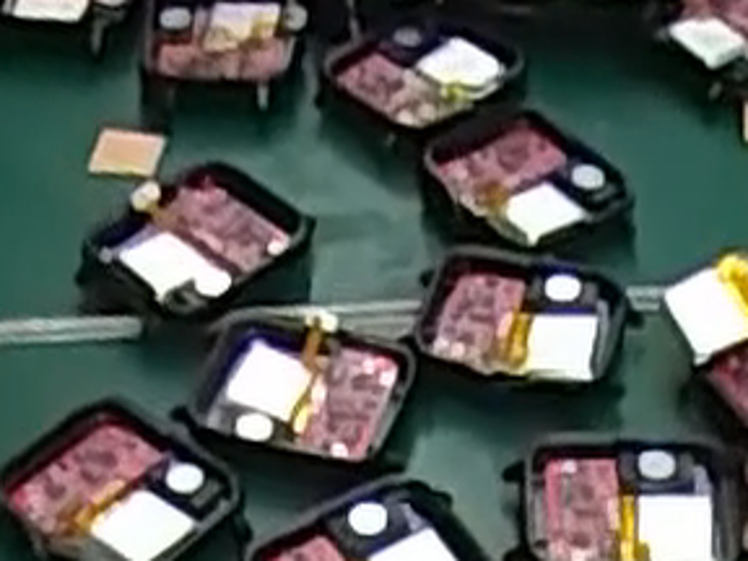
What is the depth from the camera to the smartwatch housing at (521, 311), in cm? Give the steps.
Opposite edges: (419, 308), (622, 341)
Real span parallel to the image plane ≈ 4.4 cm
Span in the image = sqrt((622 - 419)^2 + (341 - 308)^2) = 206 px
Focal length ≈ 1980 px
Depth = focal length * real span / span in the image = 1980 * 4.4 / 206 = 42.3 cm
